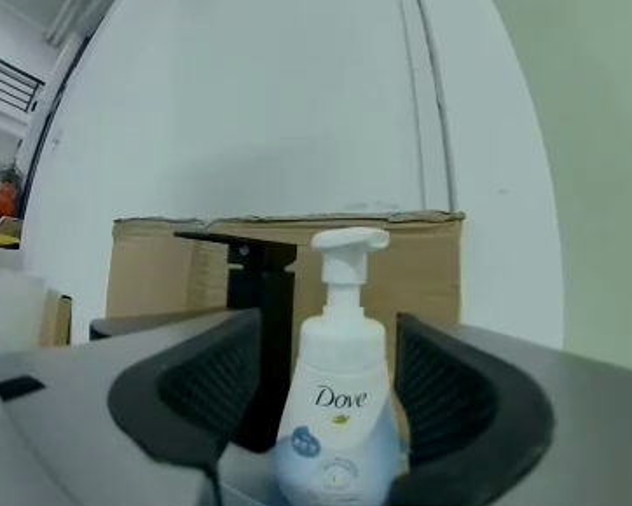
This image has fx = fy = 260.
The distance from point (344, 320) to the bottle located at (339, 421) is 5.0 centimeters.
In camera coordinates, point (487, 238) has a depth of 20.3 centimeters.
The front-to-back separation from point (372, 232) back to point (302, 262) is 14.4 centimeters.
